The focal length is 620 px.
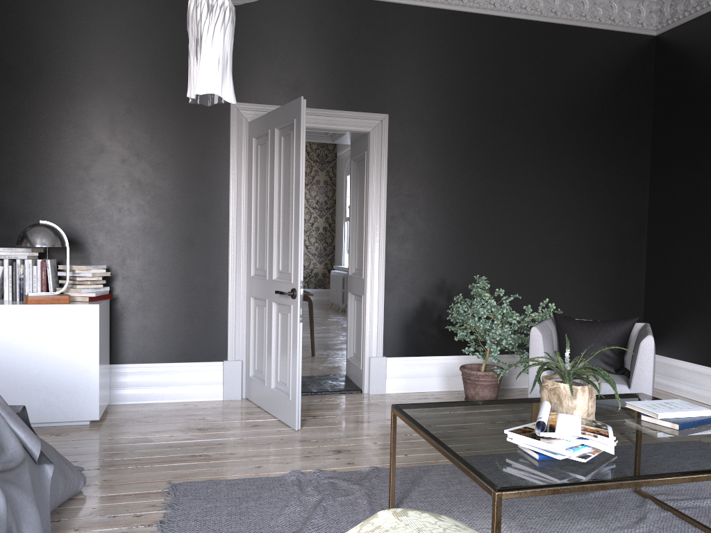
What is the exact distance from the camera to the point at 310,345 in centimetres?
831

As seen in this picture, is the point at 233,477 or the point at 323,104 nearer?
the point at 233,477

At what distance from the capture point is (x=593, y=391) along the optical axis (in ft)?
8.73

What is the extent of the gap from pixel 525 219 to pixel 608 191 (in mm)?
960

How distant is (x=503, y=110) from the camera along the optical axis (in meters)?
5.82

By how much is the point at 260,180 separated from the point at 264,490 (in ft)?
8.61

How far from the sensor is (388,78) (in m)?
5.52

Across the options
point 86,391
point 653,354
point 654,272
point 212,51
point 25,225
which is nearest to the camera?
point 212,51

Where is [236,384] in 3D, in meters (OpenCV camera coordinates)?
(-1.02, 0.90, 5.28)

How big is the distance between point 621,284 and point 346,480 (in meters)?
4.06

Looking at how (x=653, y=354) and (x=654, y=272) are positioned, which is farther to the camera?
(x=654, y=272)

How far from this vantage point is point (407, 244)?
5.65 m

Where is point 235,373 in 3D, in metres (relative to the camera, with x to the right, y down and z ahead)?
(-1.03, 0.81, 5.27)

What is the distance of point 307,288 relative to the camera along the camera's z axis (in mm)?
14635

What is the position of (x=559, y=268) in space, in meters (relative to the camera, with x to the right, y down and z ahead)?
(2.01, -0.10, 6.06)

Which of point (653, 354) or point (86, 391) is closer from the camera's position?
point (653, 354)

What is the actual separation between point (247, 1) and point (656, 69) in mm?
5229

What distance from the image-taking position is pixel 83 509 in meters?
3.05

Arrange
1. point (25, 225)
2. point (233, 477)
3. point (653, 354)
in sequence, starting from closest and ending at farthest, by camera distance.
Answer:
1. point (233, 477)
2. point (653, 354)
3. point (25, 225)

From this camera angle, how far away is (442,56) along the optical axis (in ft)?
18.5

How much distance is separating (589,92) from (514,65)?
84cm

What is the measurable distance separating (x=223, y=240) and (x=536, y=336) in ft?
8.73

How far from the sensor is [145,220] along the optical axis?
507cm
